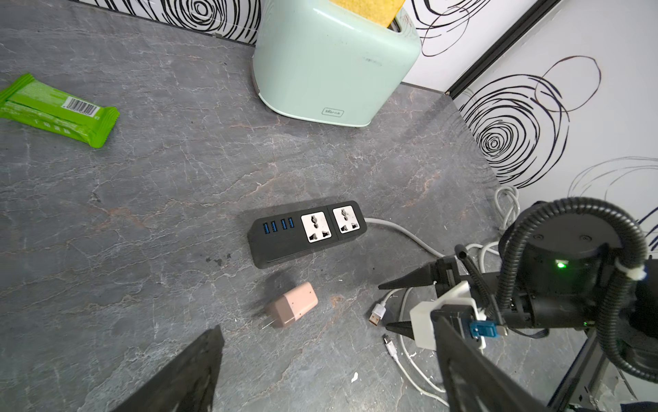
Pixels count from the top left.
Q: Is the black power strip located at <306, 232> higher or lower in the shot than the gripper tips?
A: higher
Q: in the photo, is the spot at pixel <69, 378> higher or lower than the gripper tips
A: lower
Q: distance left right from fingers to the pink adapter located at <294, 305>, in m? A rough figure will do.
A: left by 0.03 metres
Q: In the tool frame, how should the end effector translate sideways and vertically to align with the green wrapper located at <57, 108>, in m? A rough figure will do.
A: left by 0.27 metres; up by 0.07 metres
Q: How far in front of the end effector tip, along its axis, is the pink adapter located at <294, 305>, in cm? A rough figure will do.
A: 10 centimetres
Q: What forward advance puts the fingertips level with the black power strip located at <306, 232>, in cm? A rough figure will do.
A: 18 centimetres
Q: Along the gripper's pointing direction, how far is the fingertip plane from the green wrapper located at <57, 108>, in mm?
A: 185 millimetres
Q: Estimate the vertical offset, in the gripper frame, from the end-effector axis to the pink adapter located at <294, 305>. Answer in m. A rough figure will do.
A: down by 0.10 metres
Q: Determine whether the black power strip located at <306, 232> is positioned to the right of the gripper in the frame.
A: no
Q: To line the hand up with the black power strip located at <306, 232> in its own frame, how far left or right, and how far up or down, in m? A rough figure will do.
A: left by 0.03 metres; down by 0.07 metres
